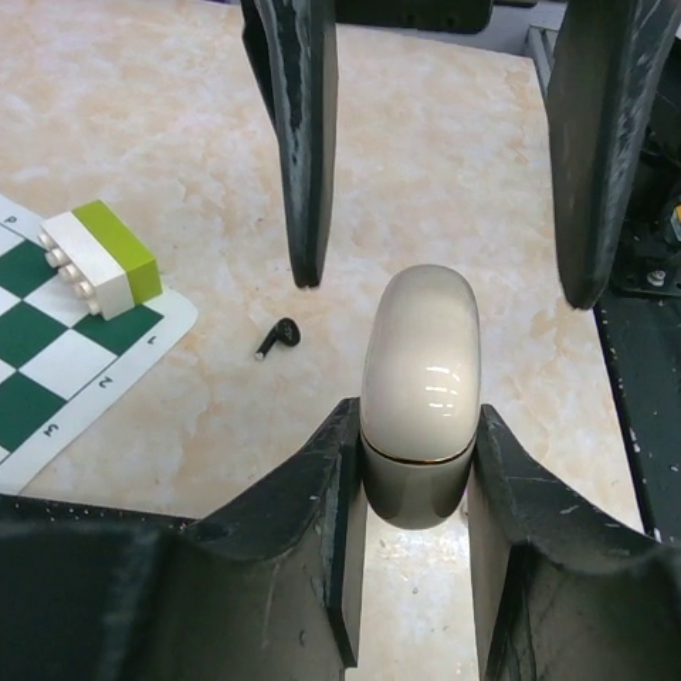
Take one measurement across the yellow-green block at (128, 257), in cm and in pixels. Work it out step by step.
True span ≈ 7.0 cm
Endpoints: (92, 204), (155, 296)
Apparent span = √((155 − 92)² + (296 − 204)²) = 112 px
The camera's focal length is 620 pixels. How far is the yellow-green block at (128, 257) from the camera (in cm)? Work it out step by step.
Distance from the camera = focal length × true span ÷ apparent span = 620 × 7.0 ÷ 112 = 38.8 cm
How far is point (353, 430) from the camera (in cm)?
12.3
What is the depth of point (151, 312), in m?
0.378
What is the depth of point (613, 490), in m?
0.364
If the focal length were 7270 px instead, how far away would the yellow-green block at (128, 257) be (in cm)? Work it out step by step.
Distance from the camera = focal length × true span ÷ apparent span = 7270 × 7.0 ÷ 112 = 454.4 cm
